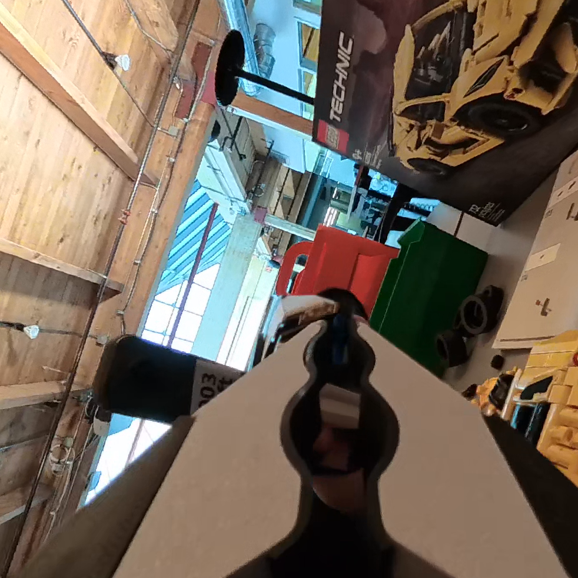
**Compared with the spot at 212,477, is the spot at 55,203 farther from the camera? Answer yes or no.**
yes

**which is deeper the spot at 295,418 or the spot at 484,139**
the spot at 484,139

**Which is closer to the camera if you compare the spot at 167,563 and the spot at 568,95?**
the spot at 167,563

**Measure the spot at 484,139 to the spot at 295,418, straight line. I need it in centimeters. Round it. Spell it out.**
forty-eight centimetres

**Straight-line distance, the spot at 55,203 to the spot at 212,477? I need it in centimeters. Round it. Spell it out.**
five hundred one centimetres

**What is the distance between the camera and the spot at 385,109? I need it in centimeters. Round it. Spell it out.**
fifty-two centimetres

